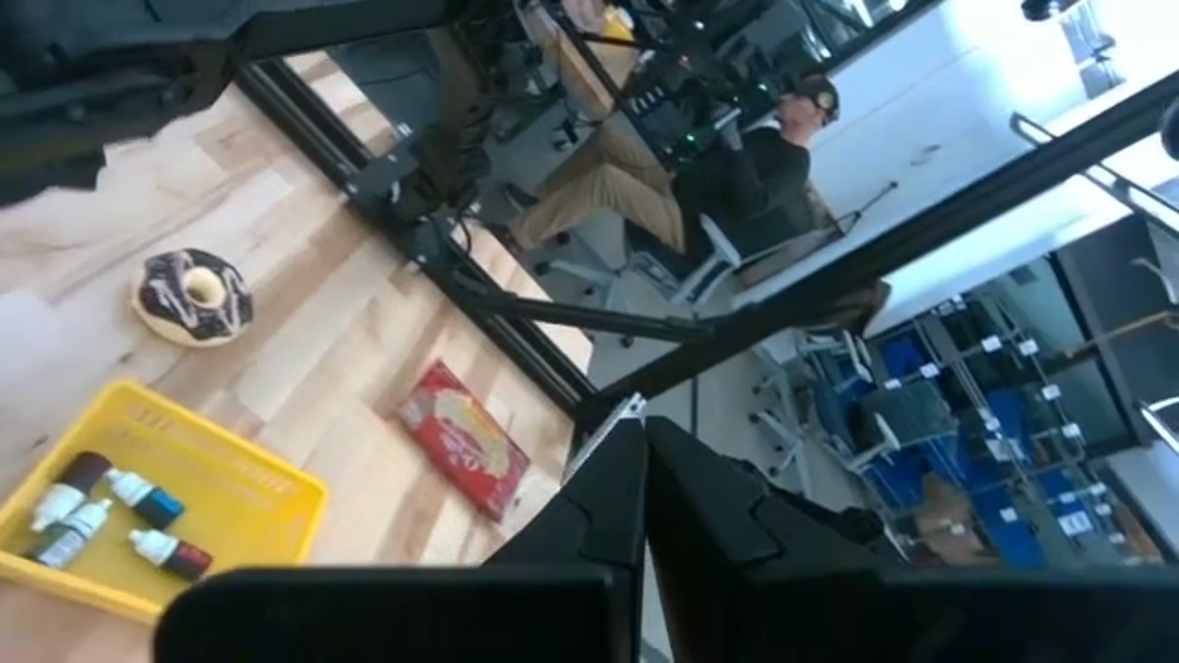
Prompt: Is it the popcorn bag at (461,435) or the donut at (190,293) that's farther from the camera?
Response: The popcorn bag.

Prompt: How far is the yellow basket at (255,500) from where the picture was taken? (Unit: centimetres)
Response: 43.3 cm.

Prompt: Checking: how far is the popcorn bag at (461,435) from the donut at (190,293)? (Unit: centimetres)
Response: 28.1 cm.

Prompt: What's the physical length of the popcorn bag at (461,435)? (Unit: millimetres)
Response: 158 mm.

